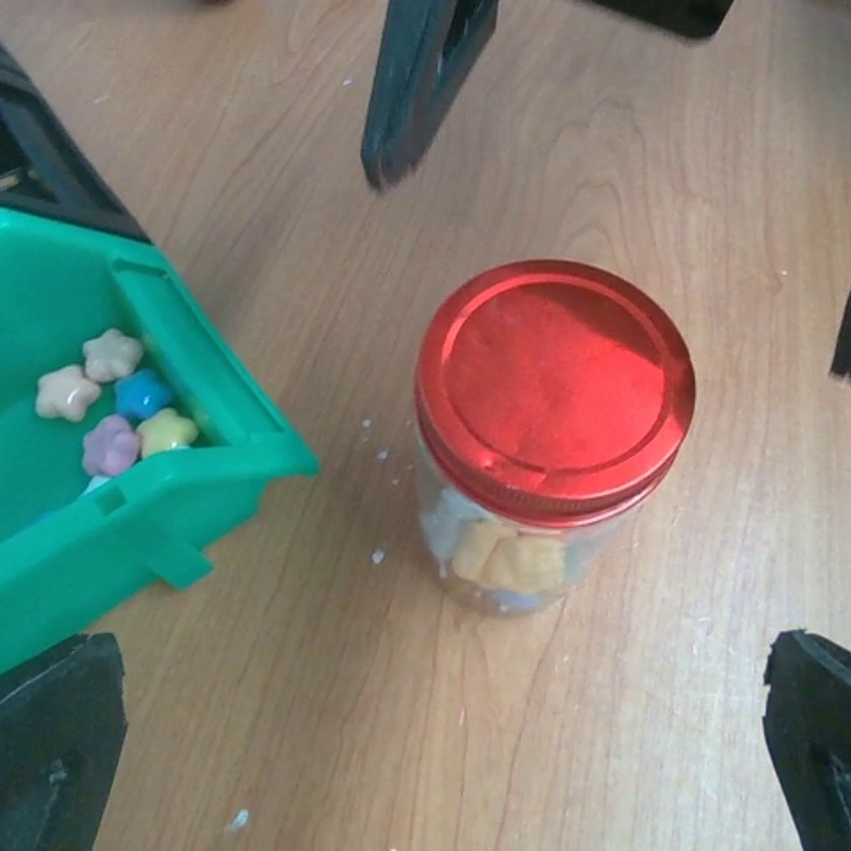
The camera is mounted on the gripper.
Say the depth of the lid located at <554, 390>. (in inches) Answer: It's roughly 6 in from the lens.
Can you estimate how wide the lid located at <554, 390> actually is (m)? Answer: I'd put it at 0.06 m.
